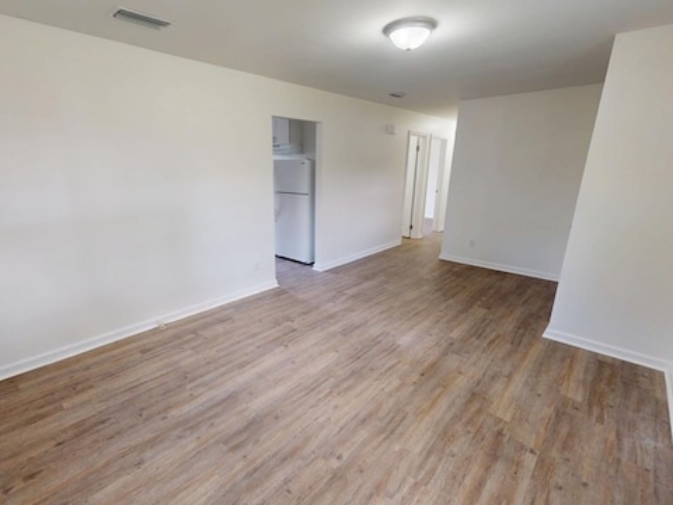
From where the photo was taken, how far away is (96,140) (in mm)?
2286

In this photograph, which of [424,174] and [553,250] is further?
[424,174]

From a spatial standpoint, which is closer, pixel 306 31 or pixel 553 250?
pixel 306 31

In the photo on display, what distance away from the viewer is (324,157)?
14.5 feet

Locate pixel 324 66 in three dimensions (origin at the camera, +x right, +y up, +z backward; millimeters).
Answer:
(-142, 1737, -3109)

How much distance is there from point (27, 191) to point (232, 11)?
1.80m

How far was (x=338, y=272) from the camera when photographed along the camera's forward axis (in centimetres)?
474

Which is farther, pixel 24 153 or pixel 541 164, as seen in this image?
pixel 541 164

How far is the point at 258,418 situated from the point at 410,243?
5.18m

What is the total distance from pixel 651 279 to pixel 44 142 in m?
4.44

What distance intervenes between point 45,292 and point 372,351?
2.55 metres

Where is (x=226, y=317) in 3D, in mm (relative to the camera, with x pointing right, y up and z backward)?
(-1125, -651, -3199)

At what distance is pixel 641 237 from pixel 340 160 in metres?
3.16

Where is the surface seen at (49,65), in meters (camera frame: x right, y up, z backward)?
(-1.93, 1.26, -2.00)

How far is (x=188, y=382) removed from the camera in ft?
7.29

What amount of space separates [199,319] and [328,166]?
2.60 meters

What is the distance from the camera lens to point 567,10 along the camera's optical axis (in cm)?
212

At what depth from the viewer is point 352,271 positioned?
15.8 feet

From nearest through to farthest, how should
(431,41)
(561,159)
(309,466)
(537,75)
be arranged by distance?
(309,466) → (431,41) → (537,75) → (561,159)

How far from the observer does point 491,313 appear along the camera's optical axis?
11.9 ft

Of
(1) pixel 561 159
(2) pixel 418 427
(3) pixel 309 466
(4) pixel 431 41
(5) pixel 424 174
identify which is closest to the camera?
(3) pixel 309 466

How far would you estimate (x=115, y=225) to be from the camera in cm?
251

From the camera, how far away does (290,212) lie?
496 centimetres
